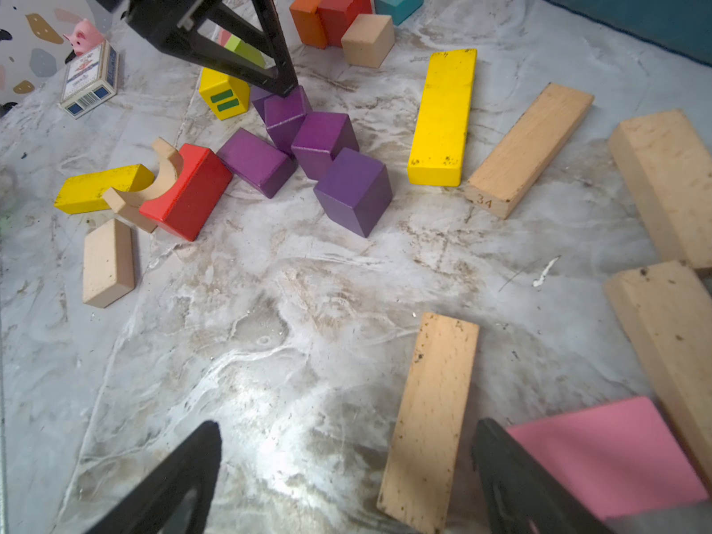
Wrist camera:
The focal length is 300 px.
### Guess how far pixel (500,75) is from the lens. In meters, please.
~0.197m

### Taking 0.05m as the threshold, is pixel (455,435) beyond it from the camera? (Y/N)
Y

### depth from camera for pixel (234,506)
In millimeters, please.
~140mm

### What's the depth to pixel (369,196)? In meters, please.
~0.158m

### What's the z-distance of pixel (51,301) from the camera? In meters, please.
~0.230m

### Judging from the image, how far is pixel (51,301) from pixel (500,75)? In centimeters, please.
~36.5cm

